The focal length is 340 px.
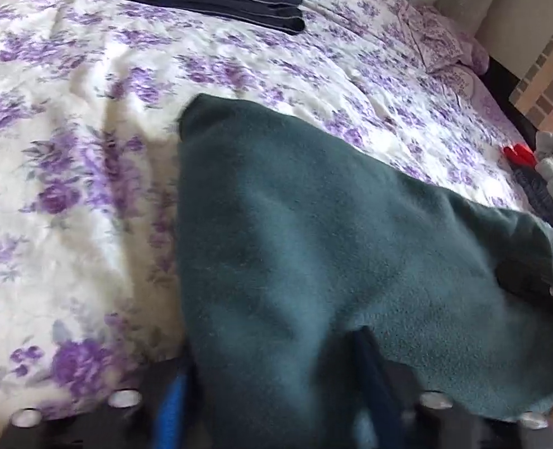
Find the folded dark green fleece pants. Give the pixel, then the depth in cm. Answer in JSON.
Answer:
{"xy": [338, 286], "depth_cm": 12.4}

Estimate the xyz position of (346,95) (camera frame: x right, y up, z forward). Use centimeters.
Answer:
(6.9, 13.1, 32.6)

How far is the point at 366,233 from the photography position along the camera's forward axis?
0.465 feet

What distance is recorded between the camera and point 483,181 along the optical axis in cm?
35.1

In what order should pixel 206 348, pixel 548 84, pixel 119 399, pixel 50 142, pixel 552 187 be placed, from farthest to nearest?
pixel 548 84 → pixel 552 187 → pixel 50 142 → pixel 206 348 → pixel 119 399

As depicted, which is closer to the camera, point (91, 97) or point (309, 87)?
point (91, 97)

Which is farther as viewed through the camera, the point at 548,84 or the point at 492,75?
the point at 492,75

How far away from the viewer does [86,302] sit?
0.101m

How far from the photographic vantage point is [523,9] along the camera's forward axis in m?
0.676

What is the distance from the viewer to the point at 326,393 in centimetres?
9.3

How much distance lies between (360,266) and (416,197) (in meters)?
0.070

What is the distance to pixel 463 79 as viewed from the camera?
730mm

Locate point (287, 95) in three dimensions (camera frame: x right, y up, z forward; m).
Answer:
(0.009, 0.105, 0.268)

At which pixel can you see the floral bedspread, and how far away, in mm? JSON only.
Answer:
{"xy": [3, 163], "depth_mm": 121}

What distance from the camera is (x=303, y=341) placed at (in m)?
0.102

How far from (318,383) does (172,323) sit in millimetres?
53

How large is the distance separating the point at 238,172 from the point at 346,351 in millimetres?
77

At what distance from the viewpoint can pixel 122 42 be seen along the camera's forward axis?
0.241 meters

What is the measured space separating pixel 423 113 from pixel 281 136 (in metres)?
0.372
